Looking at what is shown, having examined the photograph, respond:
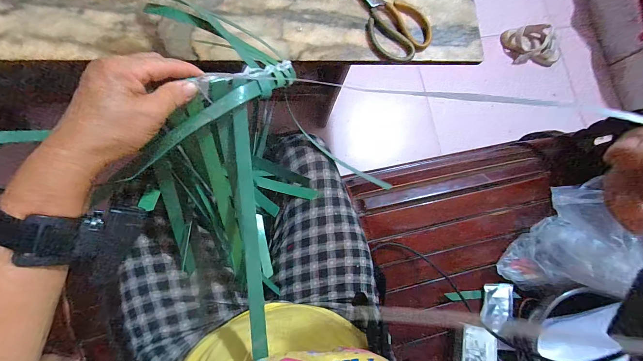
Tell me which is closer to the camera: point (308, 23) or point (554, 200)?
point (308, 23)

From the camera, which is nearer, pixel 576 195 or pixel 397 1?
pixel 397 1

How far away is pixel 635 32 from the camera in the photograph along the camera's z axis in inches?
42.18

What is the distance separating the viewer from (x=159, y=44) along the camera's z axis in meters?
0.44

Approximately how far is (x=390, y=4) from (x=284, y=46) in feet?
0.65

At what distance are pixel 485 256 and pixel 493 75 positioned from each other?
2.711 ft

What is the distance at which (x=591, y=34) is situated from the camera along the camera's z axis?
1270mm

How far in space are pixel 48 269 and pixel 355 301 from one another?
345 mm

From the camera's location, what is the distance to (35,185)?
209 millimetres

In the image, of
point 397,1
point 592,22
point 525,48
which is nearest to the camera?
point 397,1

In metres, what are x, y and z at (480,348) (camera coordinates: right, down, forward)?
(0.286, 0.304, 0.515)

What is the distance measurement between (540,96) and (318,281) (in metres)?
1.24

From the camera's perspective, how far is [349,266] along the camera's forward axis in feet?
1.43

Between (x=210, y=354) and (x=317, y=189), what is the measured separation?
0.25 m

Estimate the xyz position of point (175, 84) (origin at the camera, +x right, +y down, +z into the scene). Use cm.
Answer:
(-13.7, -9.0, 27.2)

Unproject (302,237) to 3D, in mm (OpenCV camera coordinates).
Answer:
(-30, 89, 443)

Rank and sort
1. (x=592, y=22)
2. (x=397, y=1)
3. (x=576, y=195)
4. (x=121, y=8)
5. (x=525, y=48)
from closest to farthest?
(x=121, y=8) < (x=397, y=1) < (x=576, y=195) < (x=525, y=48) < (x=592, y=22)

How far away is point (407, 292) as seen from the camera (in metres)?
0.62

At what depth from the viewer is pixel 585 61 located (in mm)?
1071

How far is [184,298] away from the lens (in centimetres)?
40.7

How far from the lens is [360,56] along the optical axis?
1.576 ft

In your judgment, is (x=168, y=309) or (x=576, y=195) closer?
(x=168, y=309)

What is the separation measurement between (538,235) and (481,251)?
0.369 ft
